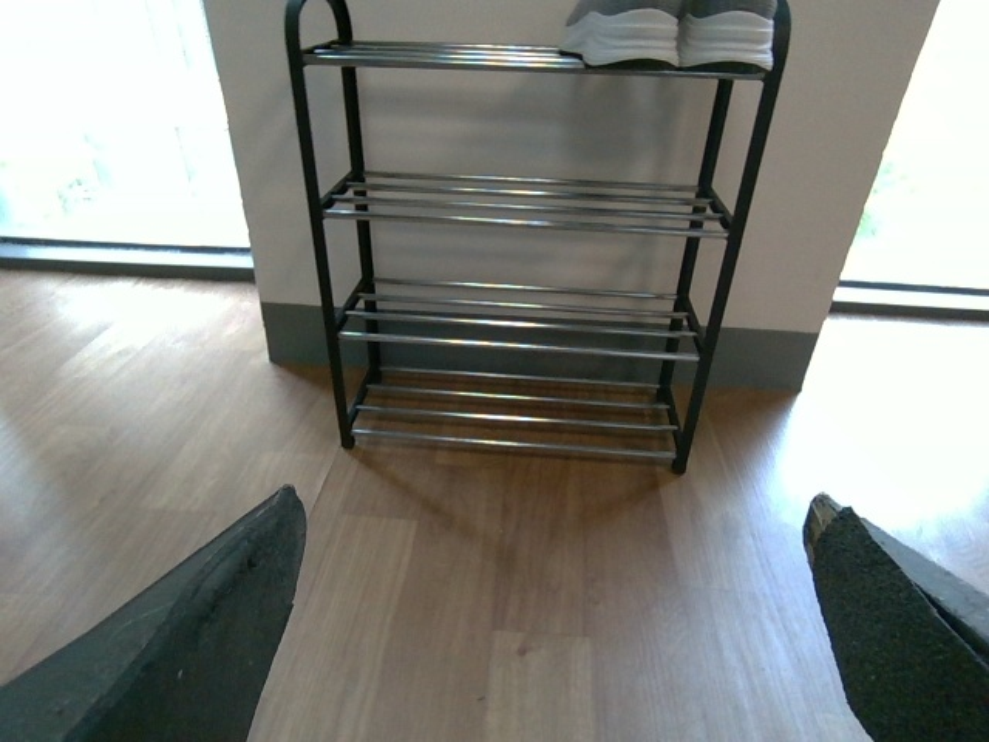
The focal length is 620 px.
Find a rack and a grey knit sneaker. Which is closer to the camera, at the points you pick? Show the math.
Rack: pixel (572, 408), depth ≈ 103.4 cm
Grey knit sneaker: pixel (609, 31), depth ≈ 55.8 cm
Comparison: 55.8 < 103.4
Closer: grey knit sneaker
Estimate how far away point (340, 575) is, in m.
0.73
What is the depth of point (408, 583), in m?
0.72
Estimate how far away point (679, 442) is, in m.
0.88
